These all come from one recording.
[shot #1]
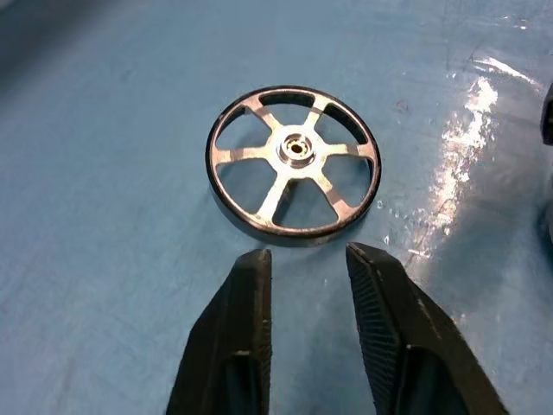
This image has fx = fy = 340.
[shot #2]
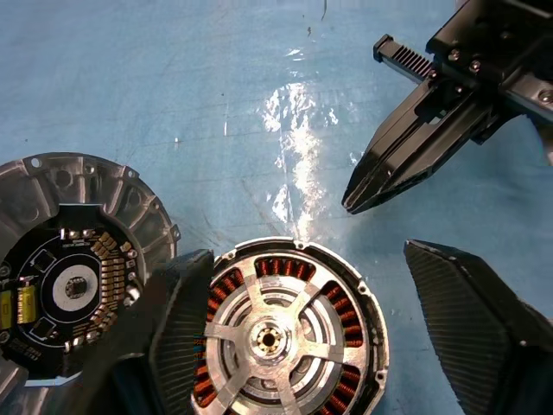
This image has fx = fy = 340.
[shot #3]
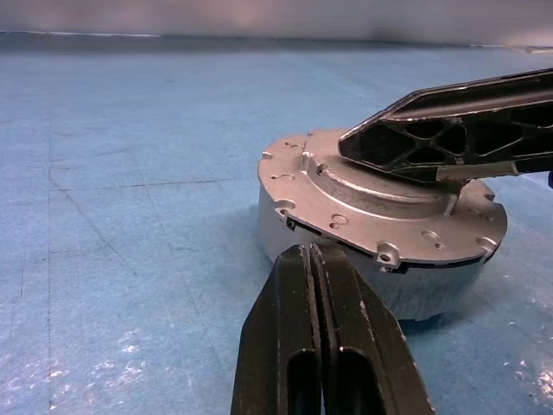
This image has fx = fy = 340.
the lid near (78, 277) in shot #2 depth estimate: 11.8 centimeters
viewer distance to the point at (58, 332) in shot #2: 11.2 centimeters
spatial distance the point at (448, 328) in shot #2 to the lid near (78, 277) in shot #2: 11.8 centimeters
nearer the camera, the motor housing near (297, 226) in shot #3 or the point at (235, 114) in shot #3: the motor housing near (297, 226) in shot #3
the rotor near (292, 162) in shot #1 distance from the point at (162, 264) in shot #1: 8.9 centimeters
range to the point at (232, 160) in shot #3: 22.1 centimeters
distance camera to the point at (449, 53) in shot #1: 22.1 centimeters
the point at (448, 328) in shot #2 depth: 8.4 centimeters
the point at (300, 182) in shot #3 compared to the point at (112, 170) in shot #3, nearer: the point at (300, 182) in shot #3
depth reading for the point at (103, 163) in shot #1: 22.4 centimeters
